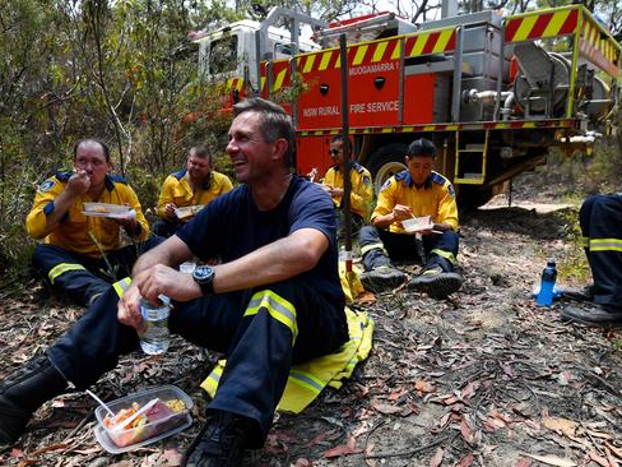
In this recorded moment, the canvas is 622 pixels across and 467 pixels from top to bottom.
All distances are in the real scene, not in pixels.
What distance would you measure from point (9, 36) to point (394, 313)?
5.65 metres

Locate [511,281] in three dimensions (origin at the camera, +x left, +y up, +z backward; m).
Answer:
(-1.72, -0.41, -4.18)

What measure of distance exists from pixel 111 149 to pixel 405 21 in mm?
4714

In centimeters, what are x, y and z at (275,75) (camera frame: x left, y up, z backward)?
(58, 260, -810)

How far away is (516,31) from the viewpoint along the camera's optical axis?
20.4ft

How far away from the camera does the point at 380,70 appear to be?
7087mm

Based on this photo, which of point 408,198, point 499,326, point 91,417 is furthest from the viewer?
point 408,198

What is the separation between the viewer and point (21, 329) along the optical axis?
10.6 feet

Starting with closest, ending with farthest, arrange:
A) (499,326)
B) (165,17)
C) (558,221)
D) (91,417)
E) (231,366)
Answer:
(231,366) → (91,417) → (499,326) → (165,17) → (558,221)

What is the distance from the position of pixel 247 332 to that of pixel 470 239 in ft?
15.5

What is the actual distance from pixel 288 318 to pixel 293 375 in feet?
1.76

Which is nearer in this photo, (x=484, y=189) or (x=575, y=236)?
(x=575, y=236)

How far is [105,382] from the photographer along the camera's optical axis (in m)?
2.45

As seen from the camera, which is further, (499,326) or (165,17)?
(165,17)

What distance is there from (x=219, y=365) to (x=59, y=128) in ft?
17.9

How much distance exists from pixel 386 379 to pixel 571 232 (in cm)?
433

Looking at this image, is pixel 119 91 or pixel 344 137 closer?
pixel 344 137

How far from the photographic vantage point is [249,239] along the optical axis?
2.41m

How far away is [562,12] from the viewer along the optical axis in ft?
18.8

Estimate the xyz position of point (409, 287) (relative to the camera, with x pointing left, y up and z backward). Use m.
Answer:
(-0.75, -0.41, -3.73)

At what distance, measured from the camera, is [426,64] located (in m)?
6.73

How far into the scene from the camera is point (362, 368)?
2.59 meters

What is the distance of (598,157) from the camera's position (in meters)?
11.5
